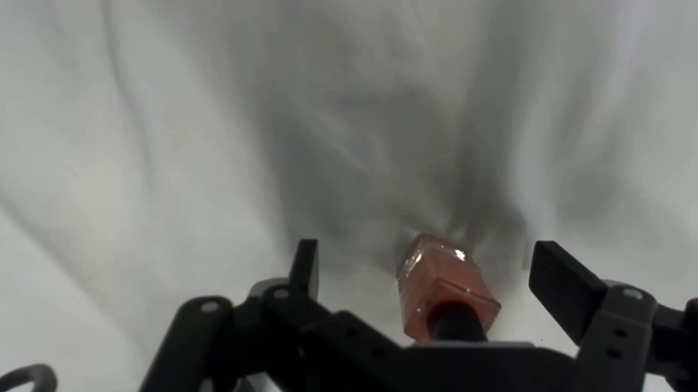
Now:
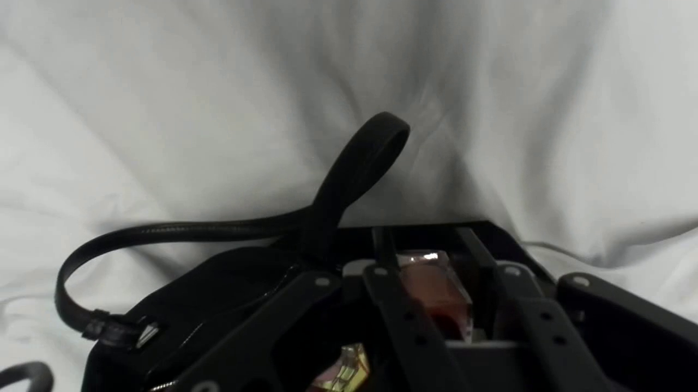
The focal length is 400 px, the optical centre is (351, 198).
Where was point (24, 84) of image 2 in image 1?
out of view
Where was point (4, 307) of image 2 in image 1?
out of view
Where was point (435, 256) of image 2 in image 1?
moved
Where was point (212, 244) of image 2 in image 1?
out of view
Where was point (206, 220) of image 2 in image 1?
out of view
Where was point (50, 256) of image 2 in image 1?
out of view
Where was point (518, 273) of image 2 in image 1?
on the gripper
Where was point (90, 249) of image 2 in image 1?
out of view
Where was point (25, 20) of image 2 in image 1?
out of view
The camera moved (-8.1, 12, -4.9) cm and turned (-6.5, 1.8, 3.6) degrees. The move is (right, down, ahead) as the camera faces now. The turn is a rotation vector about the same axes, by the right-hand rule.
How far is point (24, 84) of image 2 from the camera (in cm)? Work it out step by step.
Same point in image 1: out of view, so can't triangulate
Depth by eye ≈ 24.9 cm
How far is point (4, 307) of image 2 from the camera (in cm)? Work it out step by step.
Same point in image 1: out of view, so can't triangulate
Depth by eye ≈ 31.6 cm
